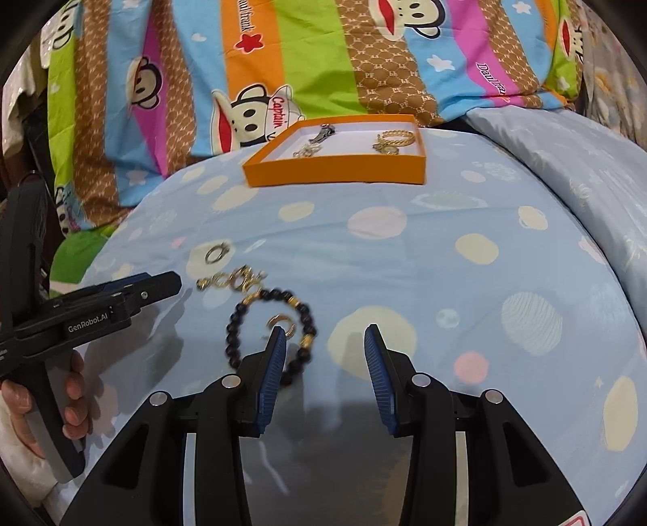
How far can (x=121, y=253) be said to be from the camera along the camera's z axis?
0.267m

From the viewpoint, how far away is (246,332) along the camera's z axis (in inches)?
5.97

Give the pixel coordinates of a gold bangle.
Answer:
[396, 138]

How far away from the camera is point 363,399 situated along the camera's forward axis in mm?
112

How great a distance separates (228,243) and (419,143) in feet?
0.808

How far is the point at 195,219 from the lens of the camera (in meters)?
0.270

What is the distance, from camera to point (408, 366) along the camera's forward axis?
3.38 inches

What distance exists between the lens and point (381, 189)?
0.235 meters

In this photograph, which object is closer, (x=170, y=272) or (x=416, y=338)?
(x=416, y=338)

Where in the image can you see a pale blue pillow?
(566, 154)

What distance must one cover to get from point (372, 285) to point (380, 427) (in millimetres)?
88

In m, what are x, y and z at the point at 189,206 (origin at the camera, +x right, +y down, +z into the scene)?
(-0.186, -0.091, 0.301)

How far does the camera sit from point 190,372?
13.7 centimetres

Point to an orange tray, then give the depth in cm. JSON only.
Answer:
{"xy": [336, 172], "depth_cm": 24.9}

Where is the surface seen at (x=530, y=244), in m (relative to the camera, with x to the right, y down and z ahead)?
(0.168, -0.023, 0.154)

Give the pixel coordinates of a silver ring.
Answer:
[216,253]

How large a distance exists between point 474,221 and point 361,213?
3.93 inches

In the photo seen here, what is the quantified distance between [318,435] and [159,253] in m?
0.250

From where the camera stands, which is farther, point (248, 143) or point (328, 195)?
point (248, 143)

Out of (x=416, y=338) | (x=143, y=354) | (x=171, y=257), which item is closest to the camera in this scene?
(x=416, y=338)

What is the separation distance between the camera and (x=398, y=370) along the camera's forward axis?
0.083m

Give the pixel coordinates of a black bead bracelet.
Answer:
(309,329)
